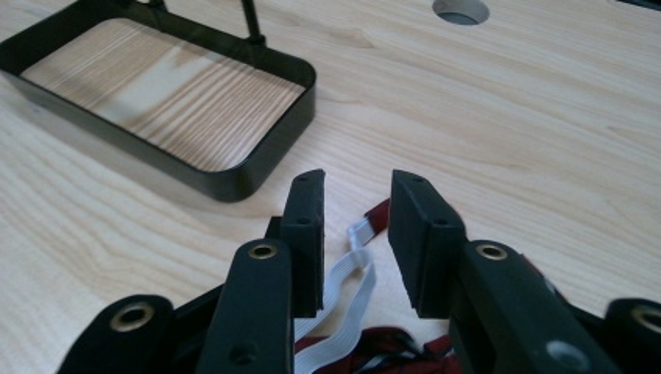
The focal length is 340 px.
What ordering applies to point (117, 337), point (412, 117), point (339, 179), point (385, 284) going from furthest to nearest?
point (412, 117)
point (339, 179)
point (385, 284)
point (117, 337)

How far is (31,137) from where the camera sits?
0.713ft

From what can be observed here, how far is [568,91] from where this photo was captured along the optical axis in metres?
0.242

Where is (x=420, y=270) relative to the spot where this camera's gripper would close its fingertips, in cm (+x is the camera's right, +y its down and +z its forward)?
(1.2, 1.3, -3.3)

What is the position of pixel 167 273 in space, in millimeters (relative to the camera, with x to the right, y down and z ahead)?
(-81, 43, 169)

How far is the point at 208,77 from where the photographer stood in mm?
234

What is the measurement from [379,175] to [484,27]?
7.20 inches

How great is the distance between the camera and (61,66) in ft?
0.787

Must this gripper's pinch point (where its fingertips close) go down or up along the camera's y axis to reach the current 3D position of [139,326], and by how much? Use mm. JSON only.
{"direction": "down", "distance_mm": 16}

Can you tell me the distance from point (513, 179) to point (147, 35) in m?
0.281

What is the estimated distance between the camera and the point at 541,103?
23.5 cm

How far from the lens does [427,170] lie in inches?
8.01

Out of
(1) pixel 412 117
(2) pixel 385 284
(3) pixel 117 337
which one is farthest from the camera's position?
(1) pixel 412 117

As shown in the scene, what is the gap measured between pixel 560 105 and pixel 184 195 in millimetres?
254

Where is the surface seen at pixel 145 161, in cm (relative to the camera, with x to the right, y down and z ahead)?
(-10.9, -1.5, 20.0)

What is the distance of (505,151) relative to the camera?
0.211 m

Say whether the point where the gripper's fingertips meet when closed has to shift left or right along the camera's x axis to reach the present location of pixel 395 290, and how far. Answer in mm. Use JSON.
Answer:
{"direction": "right", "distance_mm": 23}

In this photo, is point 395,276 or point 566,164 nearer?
point 395,276

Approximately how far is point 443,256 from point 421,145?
0.484 feet

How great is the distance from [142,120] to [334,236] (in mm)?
142

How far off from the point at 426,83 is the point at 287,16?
0.447ft

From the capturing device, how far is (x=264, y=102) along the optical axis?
221 mm

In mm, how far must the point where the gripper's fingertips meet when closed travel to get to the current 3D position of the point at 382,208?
74

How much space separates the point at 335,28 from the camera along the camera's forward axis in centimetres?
28.1

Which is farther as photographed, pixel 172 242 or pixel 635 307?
pixel 172 242

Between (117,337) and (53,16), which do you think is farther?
(53,16)

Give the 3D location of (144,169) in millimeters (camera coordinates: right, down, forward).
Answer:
(-112, -11, 203)
